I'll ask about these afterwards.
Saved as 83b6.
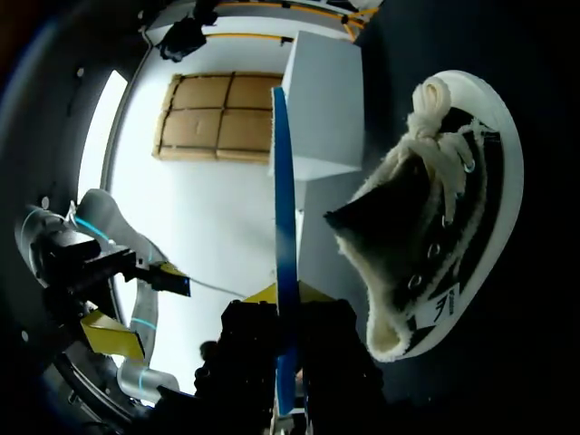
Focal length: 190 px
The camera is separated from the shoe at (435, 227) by 0.07 m.
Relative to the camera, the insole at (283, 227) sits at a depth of 0.08 m.
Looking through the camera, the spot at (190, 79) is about 1.23 m away.
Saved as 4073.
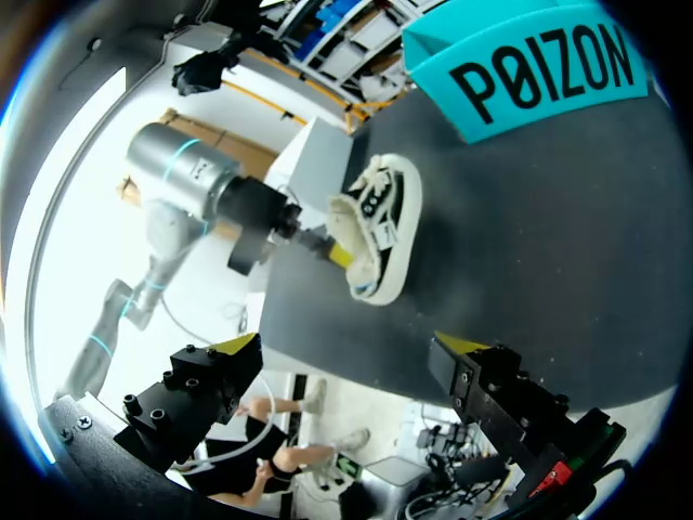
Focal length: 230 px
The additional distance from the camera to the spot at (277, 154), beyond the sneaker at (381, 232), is 1.40 m.
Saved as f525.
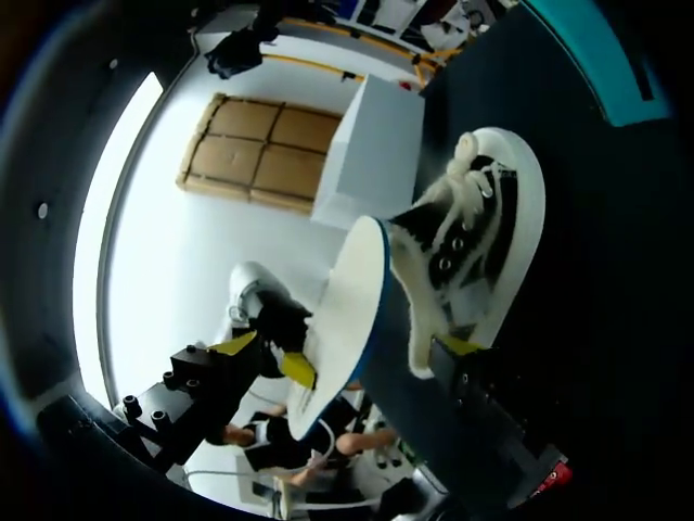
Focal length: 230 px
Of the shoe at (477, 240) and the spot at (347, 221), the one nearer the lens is the shoe at (477, 240).
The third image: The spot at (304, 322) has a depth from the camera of 0.29 m.
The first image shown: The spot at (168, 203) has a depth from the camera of 1.40 m.
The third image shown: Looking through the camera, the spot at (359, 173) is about 0.37 m away.
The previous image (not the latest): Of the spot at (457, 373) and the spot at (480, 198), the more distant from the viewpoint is the spot at (480, 198).
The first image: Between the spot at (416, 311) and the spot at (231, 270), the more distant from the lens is the spot at (231, 270).
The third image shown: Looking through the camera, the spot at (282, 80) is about 1.51 m away.
